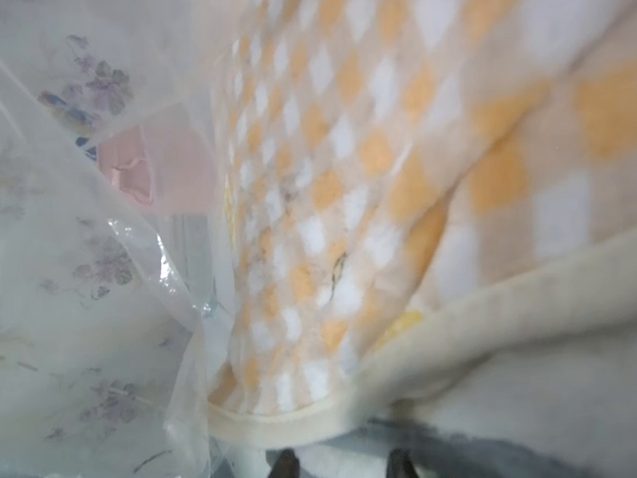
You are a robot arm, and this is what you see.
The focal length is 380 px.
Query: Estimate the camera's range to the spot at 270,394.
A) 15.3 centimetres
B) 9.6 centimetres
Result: A
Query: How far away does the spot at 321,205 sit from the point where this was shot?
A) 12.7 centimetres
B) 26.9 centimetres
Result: A
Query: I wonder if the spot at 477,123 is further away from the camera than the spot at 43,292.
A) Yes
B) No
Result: B
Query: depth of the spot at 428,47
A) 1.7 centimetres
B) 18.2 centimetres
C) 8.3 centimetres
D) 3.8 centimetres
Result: C
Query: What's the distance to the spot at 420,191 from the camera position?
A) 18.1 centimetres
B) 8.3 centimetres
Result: B
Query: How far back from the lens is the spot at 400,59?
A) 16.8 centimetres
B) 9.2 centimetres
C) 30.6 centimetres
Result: B
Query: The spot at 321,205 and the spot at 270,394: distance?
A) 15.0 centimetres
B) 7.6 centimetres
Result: B
